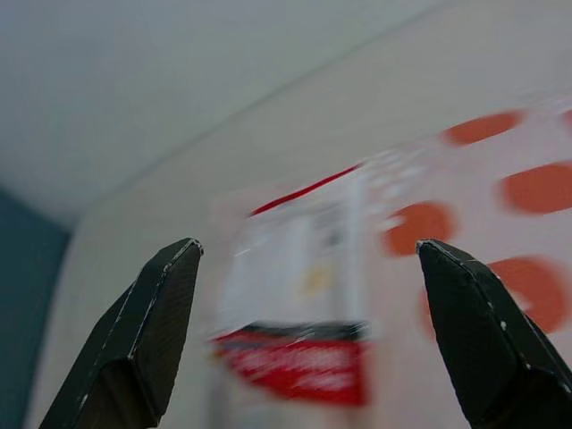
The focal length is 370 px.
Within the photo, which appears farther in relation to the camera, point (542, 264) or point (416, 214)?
point (416, 214)

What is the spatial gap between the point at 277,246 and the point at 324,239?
45 mm

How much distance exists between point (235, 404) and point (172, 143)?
0.676m

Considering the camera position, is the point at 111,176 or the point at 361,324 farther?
the point at 111,176

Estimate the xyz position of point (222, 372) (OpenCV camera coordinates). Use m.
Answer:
(-0.049, 0.125, 0.276)

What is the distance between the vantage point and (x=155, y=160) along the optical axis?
0.838 metres

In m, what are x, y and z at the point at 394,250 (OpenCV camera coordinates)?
(0.077, 0.029, 0.257)

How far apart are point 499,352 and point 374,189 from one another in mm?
232

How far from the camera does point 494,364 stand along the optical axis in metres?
0.071

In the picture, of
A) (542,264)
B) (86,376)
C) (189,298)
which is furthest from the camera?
(542,264)

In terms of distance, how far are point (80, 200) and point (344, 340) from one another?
2.657ft

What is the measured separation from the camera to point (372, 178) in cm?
30.8

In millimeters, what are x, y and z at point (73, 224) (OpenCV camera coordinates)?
(-510, 35, 859)

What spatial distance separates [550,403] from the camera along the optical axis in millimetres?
62

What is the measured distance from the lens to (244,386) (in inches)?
10.34

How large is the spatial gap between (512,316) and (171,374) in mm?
75

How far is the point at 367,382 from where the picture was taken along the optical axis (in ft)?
0.714

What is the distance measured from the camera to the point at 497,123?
30.5 centimetres

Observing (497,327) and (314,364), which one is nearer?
(497,327)

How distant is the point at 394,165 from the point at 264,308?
0.546ft

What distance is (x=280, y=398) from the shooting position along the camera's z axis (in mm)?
242

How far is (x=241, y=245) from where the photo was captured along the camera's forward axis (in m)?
0.332

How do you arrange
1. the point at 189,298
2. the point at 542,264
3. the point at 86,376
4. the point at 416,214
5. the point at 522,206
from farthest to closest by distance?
the point at 416,214 → the point at 522,206 → the point at 542,264 → the point at 189,298 → the point at 86,376
